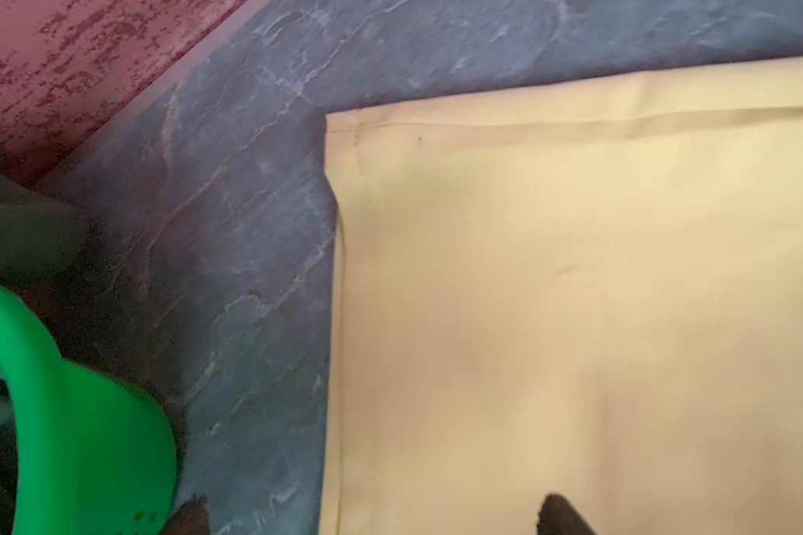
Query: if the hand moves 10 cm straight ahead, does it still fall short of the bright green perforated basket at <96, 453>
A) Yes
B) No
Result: B
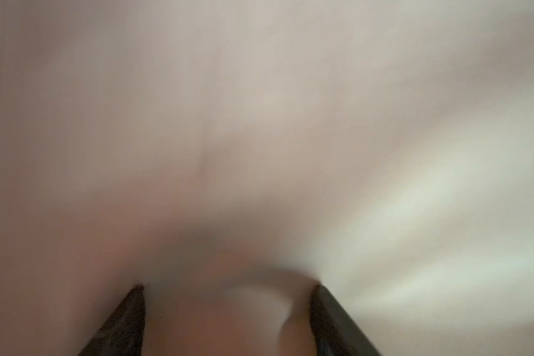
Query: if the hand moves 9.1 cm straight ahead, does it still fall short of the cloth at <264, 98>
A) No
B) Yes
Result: A
